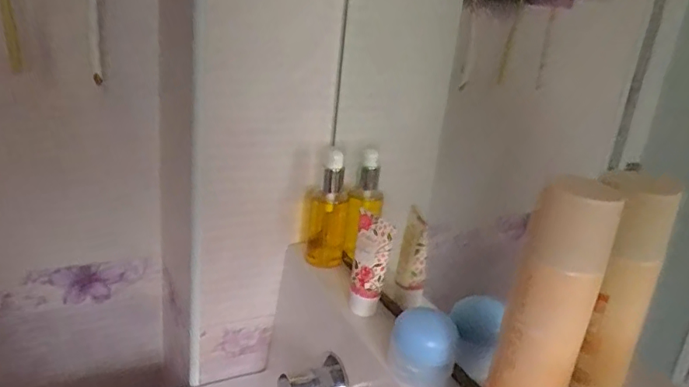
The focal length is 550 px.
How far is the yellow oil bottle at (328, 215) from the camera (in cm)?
66.2
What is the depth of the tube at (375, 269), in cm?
56.5
